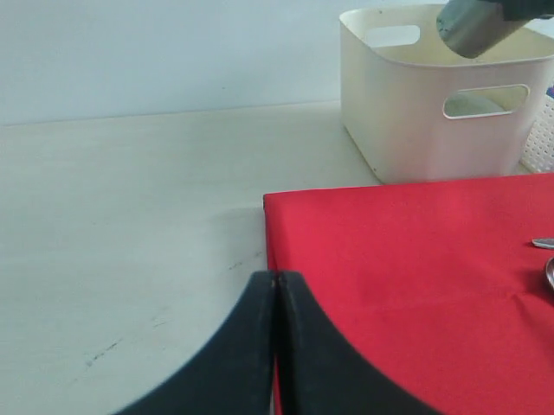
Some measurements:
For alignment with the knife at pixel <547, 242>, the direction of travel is right.
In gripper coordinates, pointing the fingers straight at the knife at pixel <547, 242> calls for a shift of 24.3 centimeters to the right and 10.9 centimeters down.
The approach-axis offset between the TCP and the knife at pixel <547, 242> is 24.4 centimeters.
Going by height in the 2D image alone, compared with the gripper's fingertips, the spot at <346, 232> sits higher.
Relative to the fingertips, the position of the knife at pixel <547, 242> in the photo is higher.
